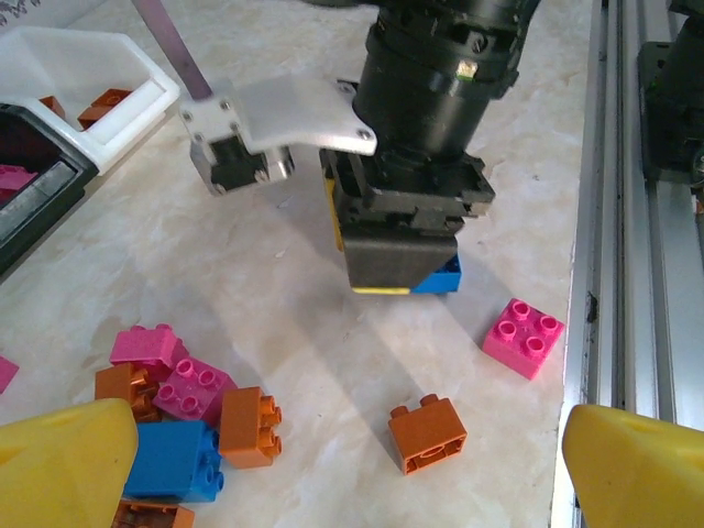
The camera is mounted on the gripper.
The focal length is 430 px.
Cropping away the half of the image without the magenta brick located at <521, 340>, which half would be kept, right or left?

Right.

Suppose the camera faces due south. Is the orange brick located at <123, 382> on the west or east side of the magenta brick located at <521, 340>?

East.

In standard image coordinates, where y grows downward, which of the blue brick located at <177, 461> or the magenta brick located at <521, 340> has the larger y value?

The blue brick.

